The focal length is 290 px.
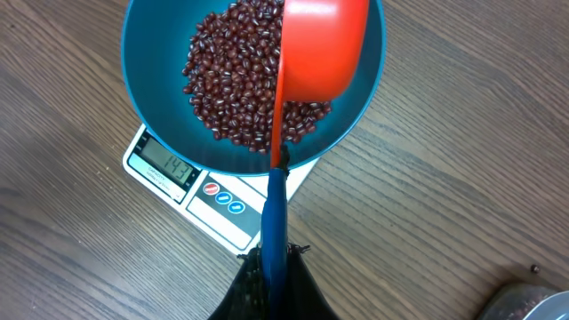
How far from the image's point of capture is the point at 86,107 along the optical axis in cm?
29.5

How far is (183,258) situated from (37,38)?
277 millimetres

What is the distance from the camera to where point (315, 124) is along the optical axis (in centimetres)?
22.8

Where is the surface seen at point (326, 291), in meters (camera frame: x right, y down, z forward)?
(0.041, 0.123, 0.268)

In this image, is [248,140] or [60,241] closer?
[248,140]

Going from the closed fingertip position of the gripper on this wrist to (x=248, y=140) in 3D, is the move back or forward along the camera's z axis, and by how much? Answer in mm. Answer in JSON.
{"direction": "forward", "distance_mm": 128}

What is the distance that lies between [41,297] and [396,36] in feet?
1.43

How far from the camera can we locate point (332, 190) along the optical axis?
0.886 ft

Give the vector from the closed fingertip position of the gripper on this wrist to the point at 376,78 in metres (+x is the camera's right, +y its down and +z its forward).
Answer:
(0.055, -0.081, 0.073)

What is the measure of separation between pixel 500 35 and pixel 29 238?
0.50 metres

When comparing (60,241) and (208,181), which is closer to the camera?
(208,181)

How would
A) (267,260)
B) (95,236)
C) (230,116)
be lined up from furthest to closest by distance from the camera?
(95,236), (230,116), (267,260)

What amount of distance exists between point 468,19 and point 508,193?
0.534ft

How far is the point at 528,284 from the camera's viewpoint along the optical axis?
9.88 inches

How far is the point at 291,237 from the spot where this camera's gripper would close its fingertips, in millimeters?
182

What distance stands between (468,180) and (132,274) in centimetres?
33.3

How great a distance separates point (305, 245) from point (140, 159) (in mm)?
175

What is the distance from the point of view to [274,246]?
70 mm

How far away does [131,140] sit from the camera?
0.29 metres

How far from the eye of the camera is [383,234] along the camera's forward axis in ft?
0.87

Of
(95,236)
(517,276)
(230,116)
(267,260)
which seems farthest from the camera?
(95,236)

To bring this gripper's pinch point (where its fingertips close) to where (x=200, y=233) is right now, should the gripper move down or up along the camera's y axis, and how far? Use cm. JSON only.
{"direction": "down", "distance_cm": 3.8}

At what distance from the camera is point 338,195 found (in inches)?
10.61

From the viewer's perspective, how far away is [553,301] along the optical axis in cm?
19.2

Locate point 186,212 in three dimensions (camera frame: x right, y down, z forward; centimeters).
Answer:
(-8.9, 5.0, 26.7)

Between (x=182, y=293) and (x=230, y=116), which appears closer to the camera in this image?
(x=230, y=116)

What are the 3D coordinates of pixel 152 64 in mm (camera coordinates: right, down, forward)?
(-92, -67, 204)
